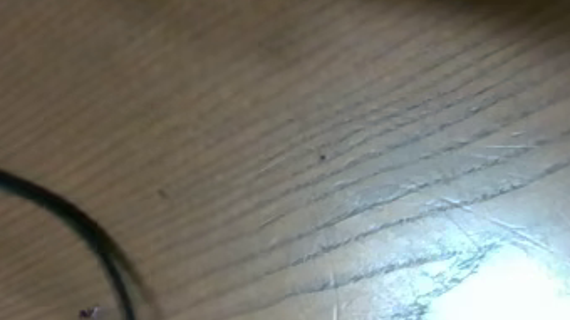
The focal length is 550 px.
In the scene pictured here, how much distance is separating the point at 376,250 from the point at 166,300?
0.274 ft

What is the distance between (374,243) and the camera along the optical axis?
0.183m

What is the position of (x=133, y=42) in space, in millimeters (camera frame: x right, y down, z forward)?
(-48, -38, 187)

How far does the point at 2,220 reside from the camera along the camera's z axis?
8.69 inches

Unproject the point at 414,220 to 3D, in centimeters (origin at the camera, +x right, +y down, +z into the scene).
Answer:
(4.4, 2.0, 17.7)

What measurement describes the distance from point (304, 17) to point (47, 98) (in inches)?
3.75

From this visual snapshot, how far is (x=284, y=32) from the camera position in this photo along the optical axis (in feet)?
0.565

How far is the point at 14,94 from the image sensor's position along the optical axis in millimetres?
204

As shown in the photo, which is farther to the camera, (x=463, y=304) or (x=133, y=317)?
(x=133, y=317)

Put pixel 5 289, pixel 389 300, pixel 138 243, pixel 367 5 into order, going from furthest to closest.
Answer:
pixel 5 289
pixel 138 243
pixel 389 300
pixel 367 5

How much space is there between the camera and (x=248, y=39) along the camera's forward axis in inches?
6.93

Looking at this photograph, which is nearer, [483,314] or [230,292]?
[483,314]

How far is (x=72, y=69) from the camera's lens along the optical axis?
195mm

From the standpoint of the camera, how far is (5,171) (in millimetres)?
214

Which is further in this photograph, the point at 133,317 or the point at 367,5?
the point at 133,317

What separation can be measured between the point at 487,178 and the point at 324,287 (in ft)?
0.226

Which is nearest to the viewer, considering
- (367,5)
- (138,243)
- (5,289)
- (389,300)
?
(367,5)

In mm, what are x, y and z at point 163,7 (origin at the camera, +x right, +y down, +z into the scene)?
(-38, -48, 181)

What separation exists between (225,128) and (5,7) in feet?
0.273

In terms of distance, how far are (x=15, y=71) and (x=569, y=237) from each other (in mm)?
195

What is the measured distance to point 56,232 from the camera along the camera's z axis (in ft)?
0.708

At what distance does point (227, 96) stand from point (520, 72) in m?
0.093

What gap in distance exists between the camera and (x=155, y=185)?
199 mm
